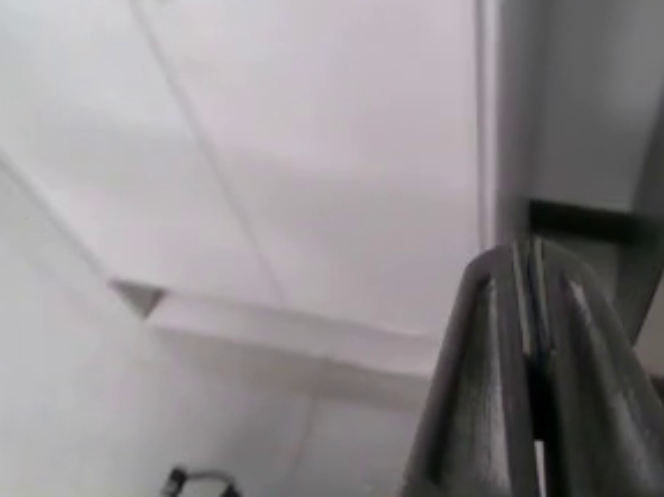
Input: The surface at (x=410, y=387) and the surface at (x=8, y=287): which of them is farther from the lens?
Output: the surface at (x=8, y=287)
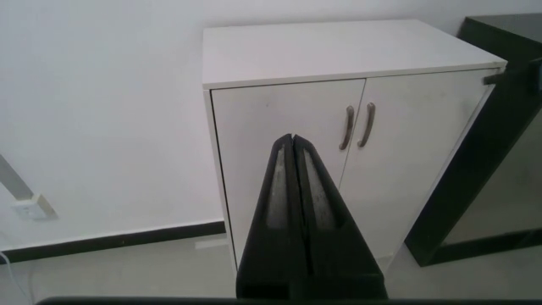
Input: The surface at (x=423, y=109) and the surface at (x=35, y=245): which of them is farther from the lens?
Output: the surface at (x=35, y=245)
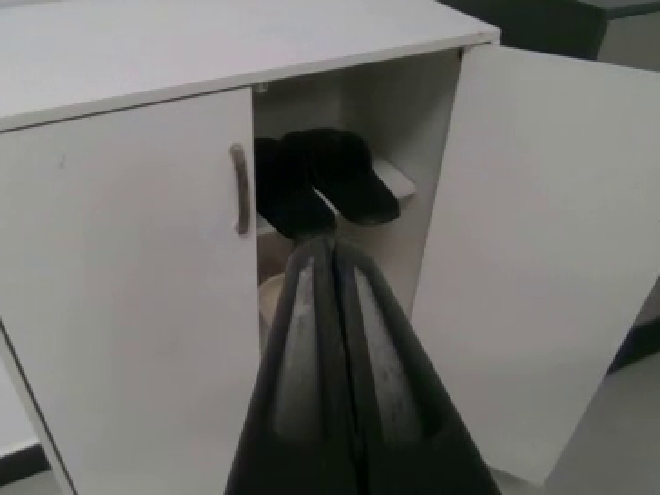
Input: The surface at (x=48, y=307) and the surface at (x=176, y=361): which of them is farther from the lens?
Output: the surface at (x=176, y=361)
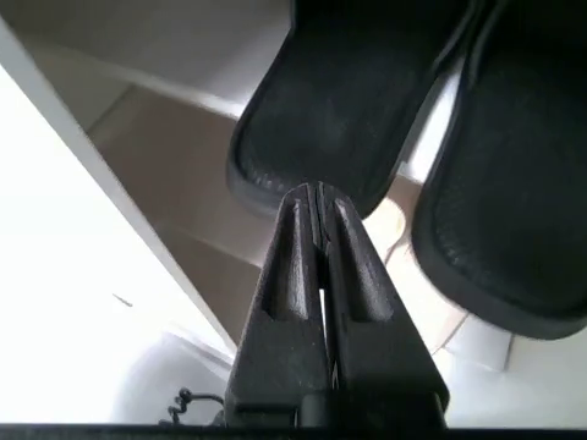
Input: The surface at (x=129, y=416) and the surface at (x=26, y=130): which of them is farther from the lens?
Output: the surface at (x=129, y=416)
